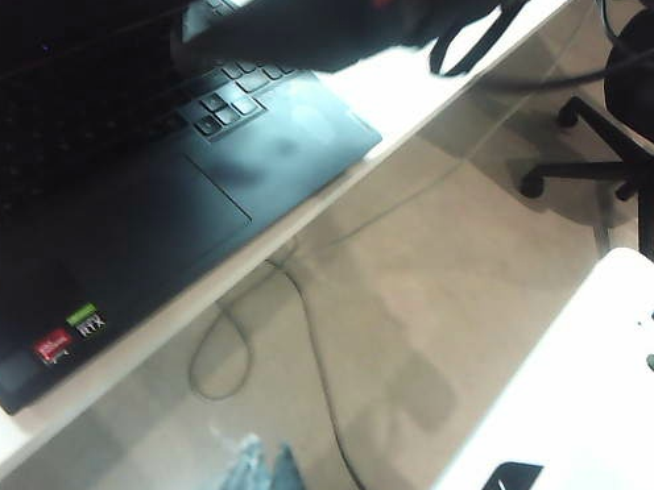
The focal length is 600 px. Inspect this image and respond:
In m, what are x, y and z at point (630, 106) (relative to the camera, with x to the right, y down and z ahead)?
(0.747, -0.343, 1.469)

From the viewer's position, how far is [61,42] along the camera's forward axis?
1.546ft

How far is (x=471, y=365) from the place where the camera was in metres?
1.354

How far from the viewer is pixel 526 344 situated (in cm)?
143.1

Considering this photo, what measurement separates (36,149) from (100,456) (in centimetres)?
77.7

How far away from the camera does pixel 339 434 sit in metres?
1.183

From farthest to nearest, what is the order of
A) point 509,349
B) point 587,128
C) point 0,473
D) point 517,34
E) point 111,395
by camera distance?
point 587,128 → point 509,349 → point 111,395 → point 517,34 → point 0,473

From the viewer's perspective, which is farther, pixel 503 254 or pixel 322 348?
pixel 503 254

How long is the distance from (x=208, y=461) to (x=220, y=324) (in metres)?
0.266

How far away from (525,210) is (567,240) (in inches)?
5.54

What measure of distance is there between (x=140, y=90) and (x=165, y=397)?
30.68 inches

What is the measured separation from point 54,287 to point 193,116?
0.177 meters

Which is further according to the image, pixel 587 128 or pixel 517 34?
pixel 587 128

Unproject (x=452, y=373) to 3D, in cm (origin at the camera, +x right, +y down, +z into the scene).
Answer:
(27.8, 28.3, 132.9)

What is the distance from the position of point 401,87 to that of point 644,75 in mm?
1120

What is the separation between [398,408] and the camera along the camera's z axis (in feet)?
4.092

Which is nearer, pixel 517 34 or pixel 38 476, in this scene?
pixel 517 34

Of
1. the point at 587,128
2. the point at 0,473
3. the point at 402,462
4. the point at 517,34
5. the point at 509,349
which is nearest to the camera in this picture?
the point at 0,473

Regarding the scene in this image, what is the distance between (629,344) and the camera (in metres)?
0.511

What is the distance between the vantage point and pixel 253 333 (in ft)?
4.063

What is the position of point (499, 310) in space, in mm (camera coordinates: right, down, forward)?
(418, 158, 1460)

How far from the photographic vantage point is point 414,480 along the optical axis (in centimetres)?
118.1

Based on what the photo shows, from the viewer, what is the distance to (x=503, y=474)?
414mm
